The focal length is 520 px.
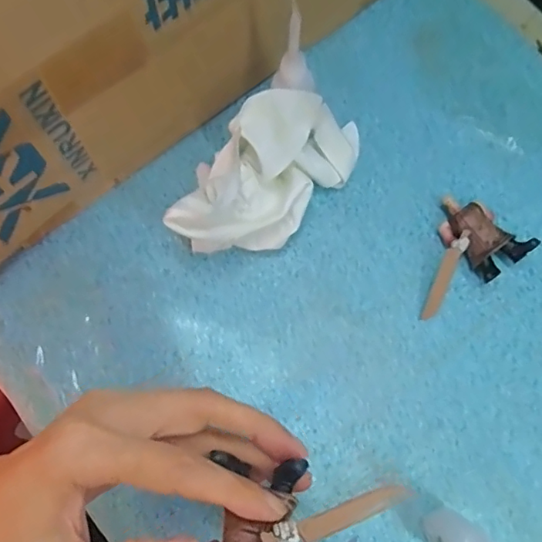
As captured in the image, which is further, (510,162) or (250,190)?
(510,162)

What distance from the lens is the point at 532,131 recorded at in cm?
35.7

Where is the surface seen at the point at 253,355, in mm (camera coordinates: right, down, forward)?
(-11, 53, 313)

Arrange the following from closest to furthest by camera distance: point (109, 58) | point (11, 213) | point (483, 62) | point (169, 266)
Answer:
1. point (109, 58)
2. point (11, 213)
3. point (169, 266)
4. point (483, 62)

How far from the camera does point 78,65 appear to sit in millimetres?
249

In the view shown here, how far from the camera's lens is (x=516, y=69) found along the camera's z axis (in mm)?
371

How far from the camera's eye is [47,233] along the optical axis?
0.34m

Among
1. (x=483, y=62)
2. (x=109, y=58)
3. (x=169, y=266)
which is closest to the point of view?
(x=109, y=58)

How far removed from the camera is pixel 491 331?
12.48 inches

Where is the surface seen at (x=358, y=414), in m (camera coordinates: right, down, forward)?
(0.052, 0.087, 0.304)

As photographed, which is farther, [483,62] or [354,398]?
[483,62]

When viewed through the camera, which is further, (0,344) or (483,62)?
(483,62)

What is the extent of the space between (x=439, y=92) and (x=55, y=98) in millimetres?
248

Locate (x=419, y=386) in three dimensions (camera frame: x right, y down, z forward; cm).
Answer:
(9.0, 7.1, 30.7)

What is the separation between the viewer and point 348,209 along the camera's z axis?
0.35m

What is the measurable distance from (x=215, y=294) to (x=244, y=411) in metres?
0.13

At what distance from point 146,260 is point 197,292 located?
0.04m

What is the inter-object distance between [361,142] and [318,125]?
4.4 cm

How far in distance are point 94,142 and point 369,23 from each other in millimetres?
215

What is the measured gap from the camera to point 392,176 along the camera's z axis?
1.160ft

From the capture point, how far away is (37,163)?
283 millimetres

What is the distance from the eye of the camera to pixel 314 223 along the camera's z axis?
34.3cm

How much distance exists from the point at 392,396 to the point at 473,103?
0.21 meters
